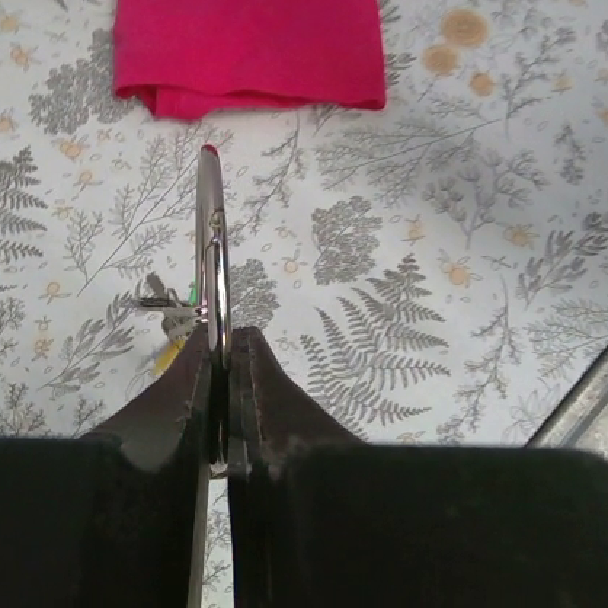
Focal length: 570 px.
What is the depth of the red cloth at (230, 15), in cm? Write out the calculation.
Actual size ≈ 20.8 cm
Endpoints: (117, 15), (377, 15)
Size in the image = 377 - 117 = 260 px
Depth = focal length × actual size / size in the image = 570 × 20.8 / 260 = 45.6 cm
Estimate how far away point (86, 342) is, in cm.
38.9
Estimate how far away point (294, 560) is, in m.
0.033
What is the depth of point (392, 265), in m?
0.410
